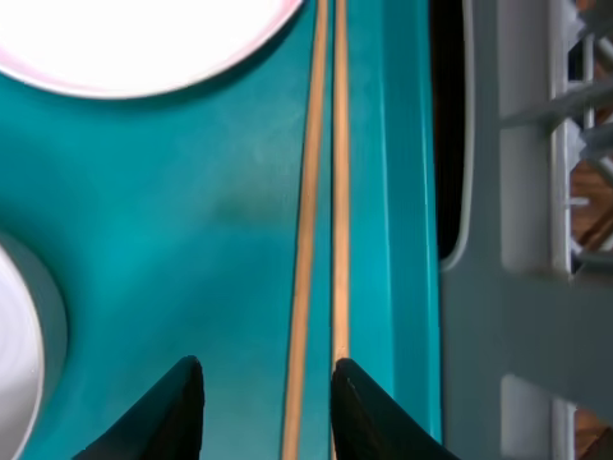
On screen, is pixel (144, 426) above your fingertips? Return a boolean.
false
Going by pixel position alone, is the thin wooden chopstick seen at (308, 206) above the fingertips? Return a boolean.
true
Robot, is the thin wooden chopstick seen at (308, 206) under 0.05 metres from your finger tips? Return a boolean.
false
